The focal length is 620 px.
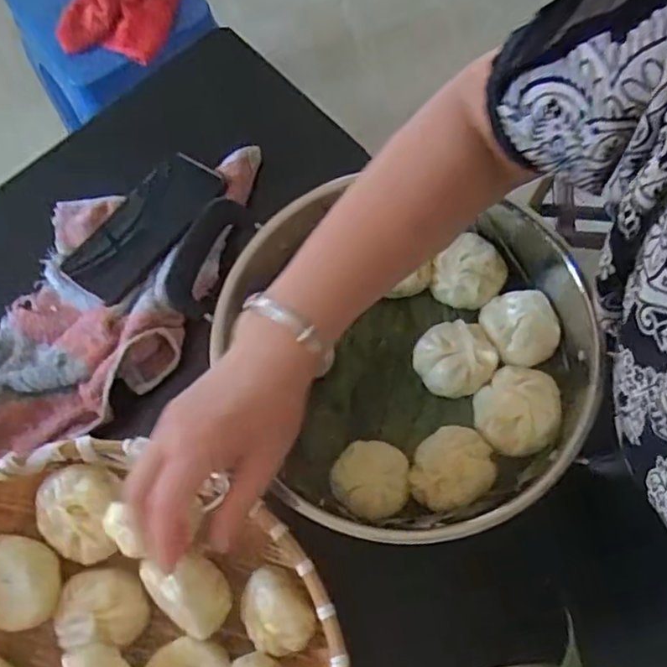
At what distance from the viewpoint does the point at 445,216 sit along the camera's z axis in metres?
0.406

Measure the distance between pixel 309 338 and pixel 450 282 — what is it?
22.4cm

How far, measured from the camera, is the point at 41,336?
60.1cm

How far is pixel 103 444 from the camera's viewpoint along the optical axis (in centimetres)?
47.9

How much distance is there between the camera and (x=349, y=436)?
54.4cm

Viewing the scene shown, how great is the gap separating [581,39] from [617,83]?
3.1 centimetres

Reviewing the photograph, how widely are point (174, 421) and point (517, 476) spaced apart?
0.938 ft

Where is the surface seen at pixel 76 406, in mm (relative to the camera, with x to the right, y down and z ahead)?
(-227, 68, 572)

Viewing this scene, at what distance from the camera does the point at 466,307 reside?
1.859 ft

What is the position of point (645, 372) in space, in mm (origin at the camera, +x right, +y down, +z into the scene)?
(169, 22, 323)

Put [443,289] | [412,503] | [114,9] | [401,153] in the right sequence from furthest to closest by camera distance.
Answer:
[114,9] > [443,289] > [412,503] > [401,153]

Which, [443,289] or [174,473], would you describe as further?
[443,289]

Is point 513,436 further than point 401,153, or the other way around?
point 513,436

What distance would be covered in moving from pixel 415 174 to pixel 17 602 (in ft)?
1.385

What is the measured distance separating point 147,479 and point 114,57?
1031mm

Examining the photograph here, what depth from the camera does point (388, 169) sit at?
0.403 metres

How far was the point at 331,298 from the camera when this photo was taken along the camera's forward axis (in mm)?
398

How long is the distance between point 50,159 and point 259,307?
43.2 centimetres

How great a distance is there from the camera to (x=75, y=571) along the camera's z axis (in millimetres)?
500

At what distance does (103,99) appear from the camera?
4.083 feet

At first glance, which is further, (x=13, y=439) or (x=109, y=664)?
(x=13, y=439)

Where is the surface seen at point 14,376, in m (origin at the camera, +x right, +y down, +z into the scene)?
(-0.274, 0.041, 0.562)

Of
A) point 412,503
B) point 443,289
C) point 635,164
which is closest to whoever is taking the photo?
point 635,164
